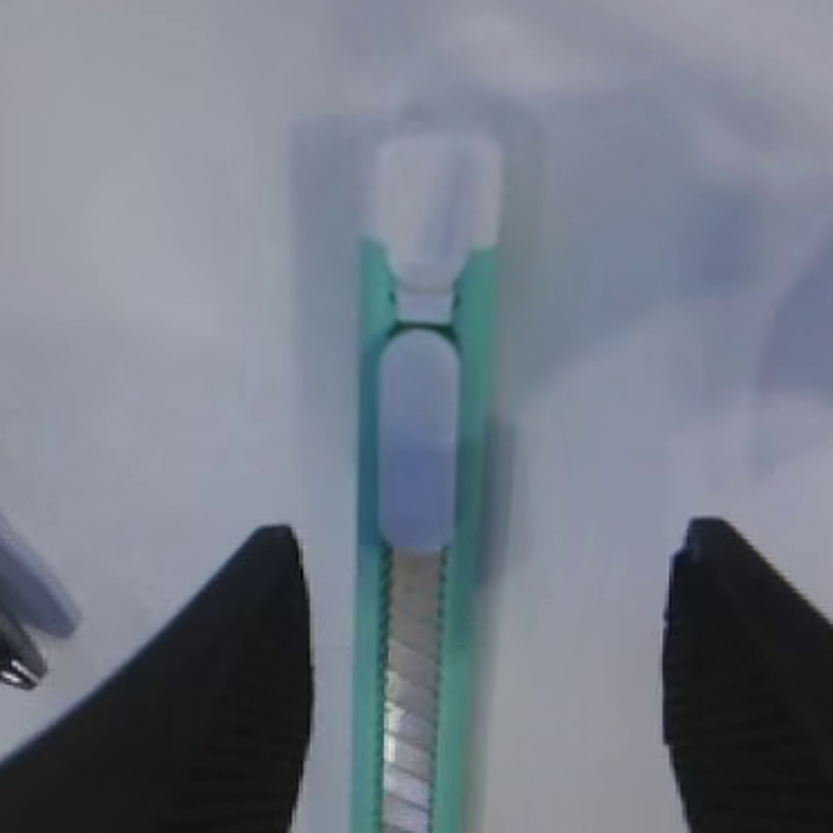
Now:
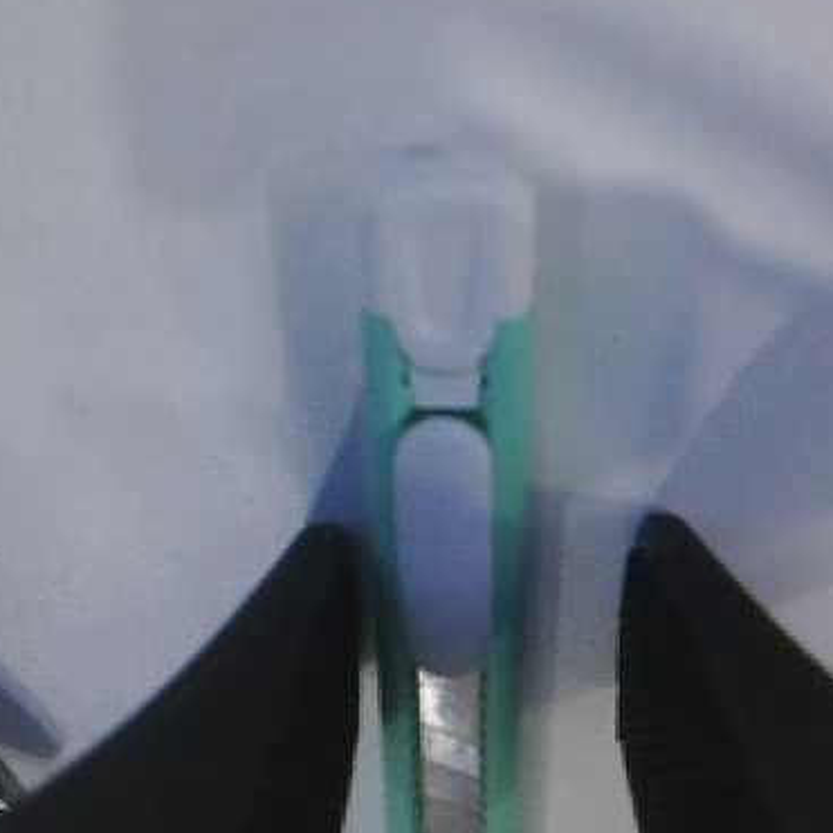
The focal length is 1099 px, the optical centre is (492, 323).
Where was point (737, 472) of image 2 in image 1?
[667, 401]
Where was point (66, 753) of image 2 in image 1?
[79, 632]
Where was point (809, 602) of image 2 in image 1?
[725, 519]
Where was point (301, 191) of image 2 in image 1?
[314, 142]
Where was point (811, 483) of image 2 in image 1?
[728, 413]
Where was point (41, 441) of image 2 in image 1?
[81, 347]
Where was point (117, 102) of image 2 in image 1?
[167, 59]
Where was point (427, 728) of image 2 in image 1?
[395, 611]
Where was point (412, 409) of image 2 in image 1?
[396, 322]
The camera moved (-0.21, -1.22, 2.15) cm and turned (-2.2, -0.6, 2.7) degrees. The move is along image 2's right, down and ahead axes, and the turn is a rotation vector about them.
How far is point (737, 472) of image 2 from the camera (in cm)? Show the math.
Same point in image 1: (667, 401)
Lens distortion: small
Corrected for the turn = (667, 401) rotated by (2.2, 0.6, -2.7) degrees = (681, 350)
Shift in y = 350 - 472 = -122 px
Pixels from centre = 350 - 323 = 27 px
Depth = (focal length × move down - pixels from centre × move ahead) / shift = (1099 × (-1.22) - 27 × 2.15) / (-122) = (-1340.78 - 58.05) / (-122) = -1398.83 / (-122) = 11.5 cm
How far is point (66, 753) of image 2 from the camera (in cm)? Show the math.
Same point in image 1: (79, 632)
Lens distortion: small
Corrected for the turn = (79, 632) rotated by (2.2, 0.6, -2.7) degrees = (110, 604)
Shift in y = 604 - 753 = -149 px
Pixels from centre = 604 - 323 = 281 px
Depth = (focal length × move down - pixels from centre × move ahead) / shift = (1099 × (-1.22) - 281 × 2.15) / (-149) = (-1340.78 - 604.15) / (-149) = -1944.93 / (-149) = 13.1 cm
